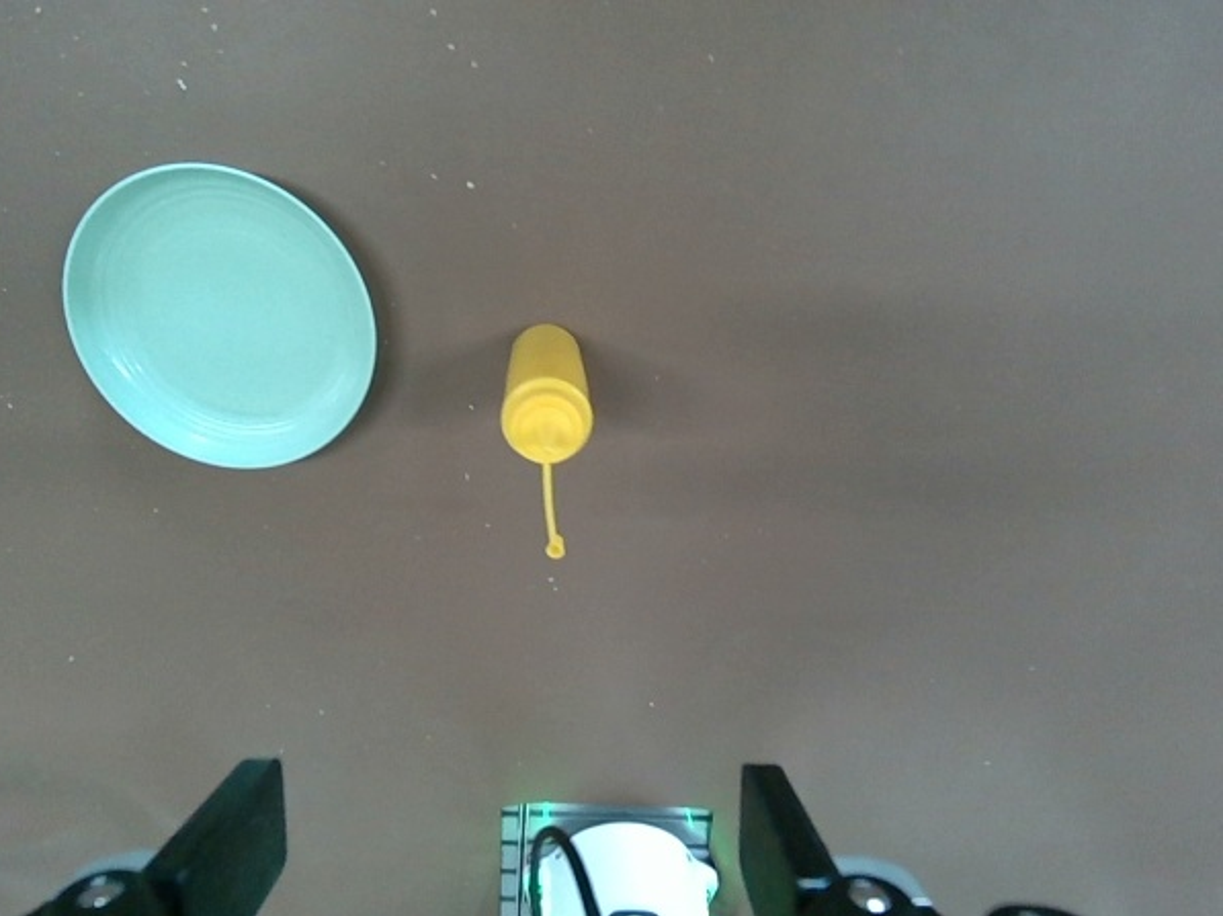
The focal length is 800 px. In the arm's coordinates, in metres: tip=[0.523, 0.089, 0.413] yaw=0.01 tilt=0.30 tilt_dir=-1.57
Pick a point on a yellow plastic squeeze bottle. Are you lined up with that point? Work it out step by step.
Yellow plastic squeeze bottle: pixel (547, 419)
Going straight down, the gripper lands at: (546, 400)
Error right in the image: about 0.001 m
Error up in the image: about -0.009 m
Image right, in the arm's axes = (cos(yaw), sin(yaw)) = (cos(0.01), sin(0.01)) = (1.000, 0.010)
Image up, in the arm's axes = (-sin(yaw), cos(yaw)) = (-0.010, 1.000)
Move = error right * image right + error up * image up = 0.001 * (1.000, 0.010) + (-0.009) * (-0.010, 1.000) = (0.001, -0.009) m
Target = tip + move = (0.523, 0.089) + (0.001, -0.009) = (0.524, 0.080) m
Length of the move = sqrt(0.001^2 + (-0.009)^2) = 0.009 m
Lined up (within 0.02 m)? 0.009 < 0.02, so yes
